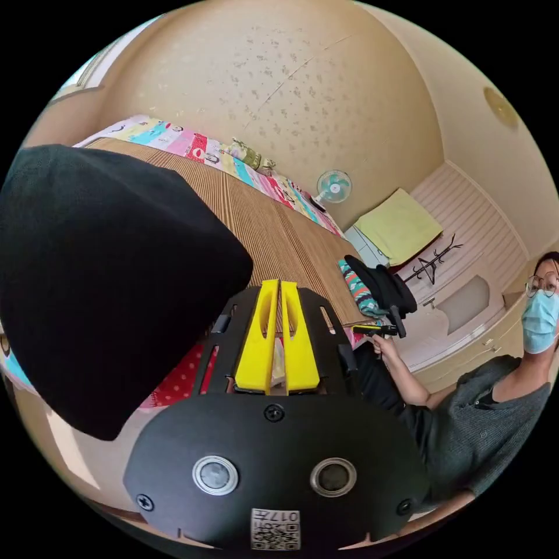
How far is point (x=306, y=149) to point (x=363, y=291)?
(a) 2442 mm (b) 1369 mm
-> b
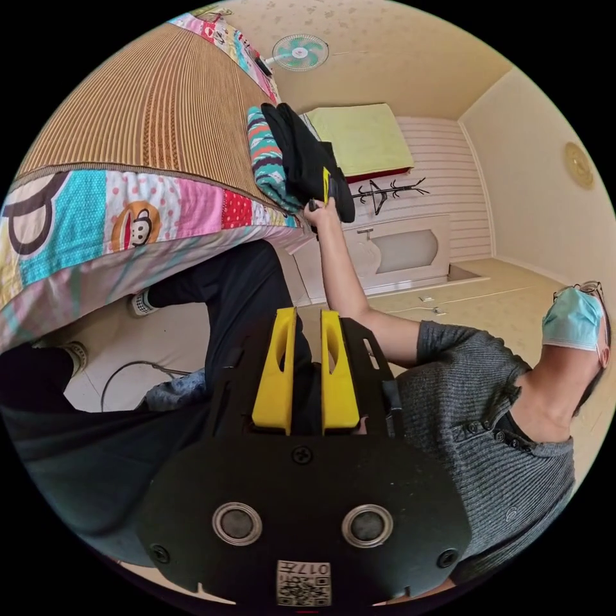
How far is point (x=382, y=267) to point (x=389, y=259)?
(a) 141 mm (b) 250 mm
-> a
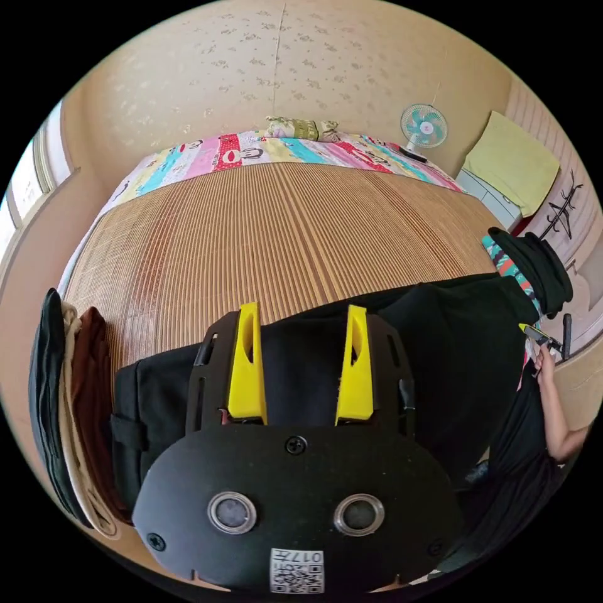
How far is point (x=312, y=157) to point (x=367, y=168)?
(a) 406 mm (b) 224 mm (c) 1335 mm (d) 736 mm
-> b
